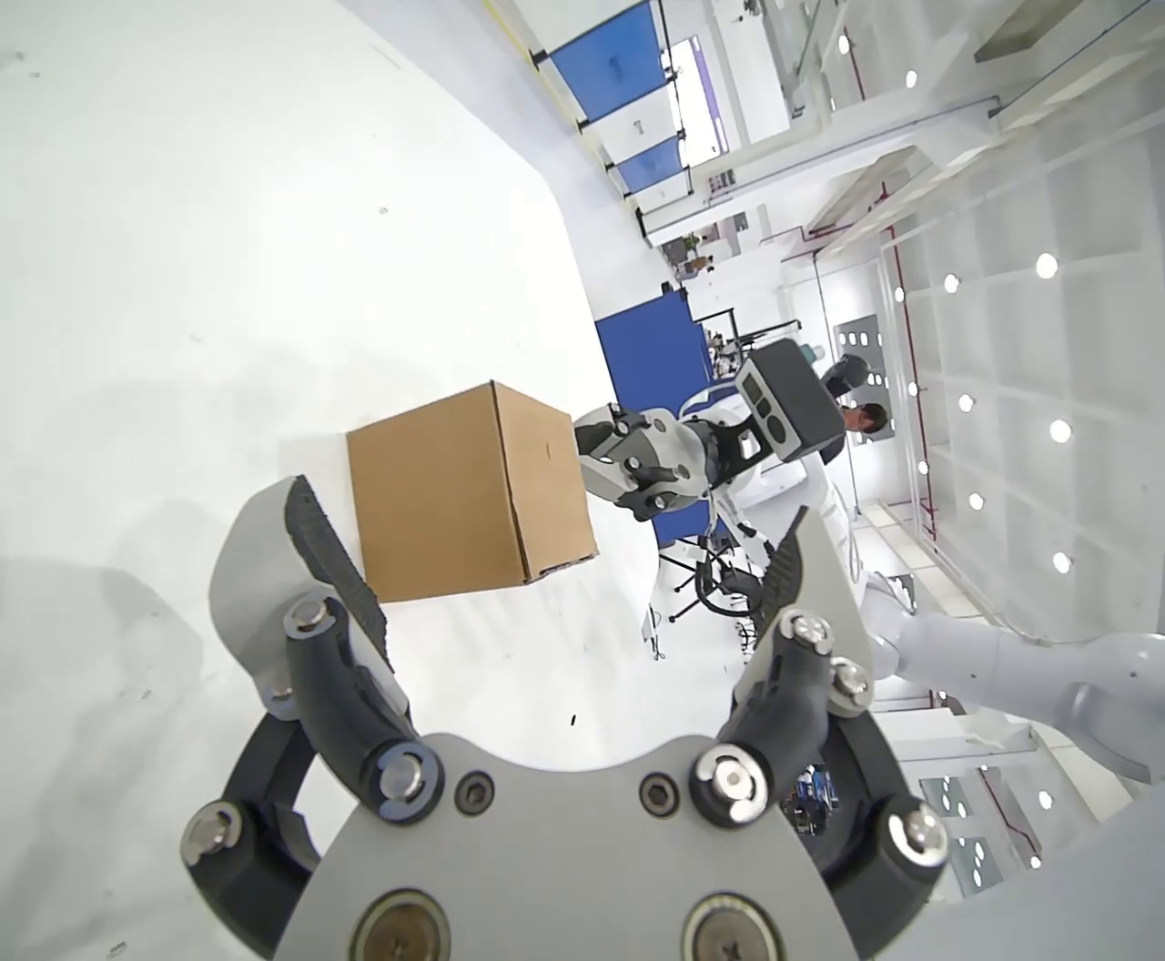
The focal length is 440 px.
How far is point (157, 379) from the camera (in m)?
0.13
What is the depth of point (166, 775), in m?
0.11
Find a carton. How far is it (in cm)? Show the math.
Location: (469, 492)
Opposite edges: (448, 396), (486, 589)
Span in the image = sqrt((486 - 448)^2 + (589 - 396)^2) = 197 px
True span ≈ 8.1 cm
Depth = focal length * true span / span in the image = 440 * 8.1 / 197 = 18.1 cm
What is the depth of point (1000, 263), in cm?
453.1
